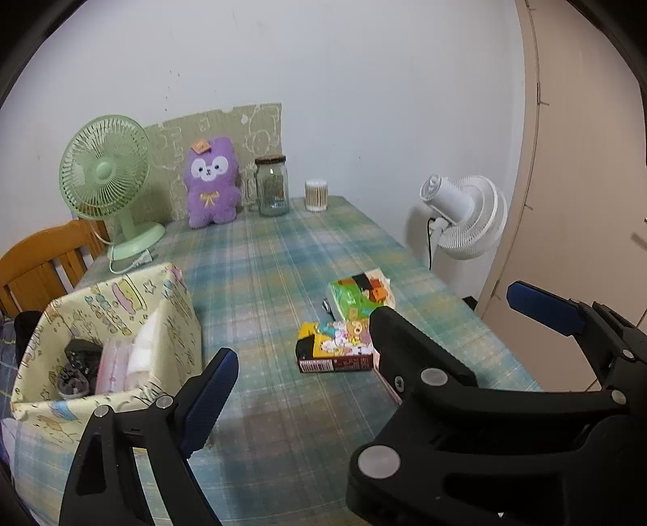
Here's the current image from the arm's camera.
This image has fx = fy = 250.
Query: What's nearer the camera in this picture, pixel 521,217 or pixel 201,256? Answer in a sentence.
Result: Pixel 201,256 is the nearer one.
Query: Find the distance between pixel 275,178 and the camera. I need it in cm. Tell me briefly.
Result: 51.8cm, roughly.
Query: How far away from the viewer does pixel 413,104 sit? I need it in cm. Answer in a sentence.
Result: Its depth is about 59.5cm.
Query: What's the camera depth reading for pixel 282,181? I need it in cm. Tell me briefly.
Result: About 53.1cm from the camera.
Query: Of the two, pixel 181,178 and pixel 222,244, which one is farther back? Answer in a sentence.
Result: Pixel 181,178 is further.
